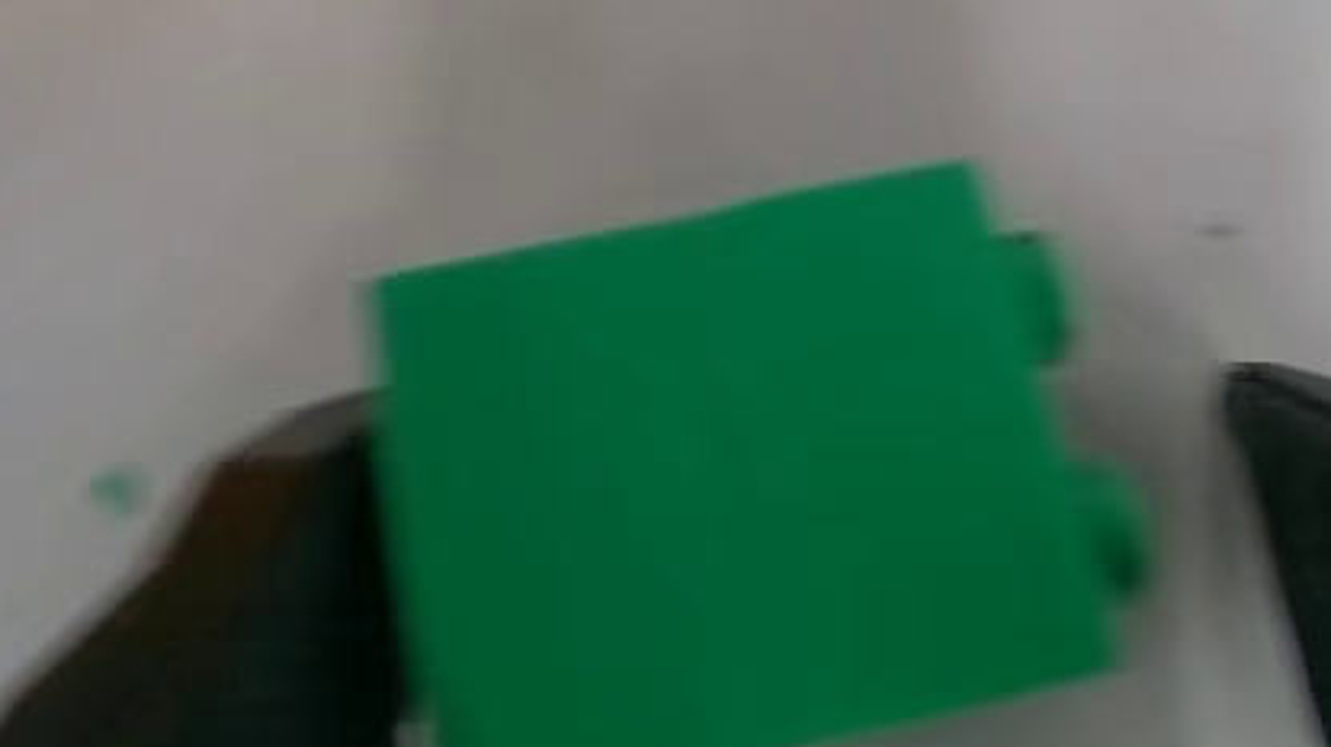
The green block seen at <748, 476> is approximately 4cm in width.
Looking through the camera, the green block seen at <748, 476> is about 8cm away.
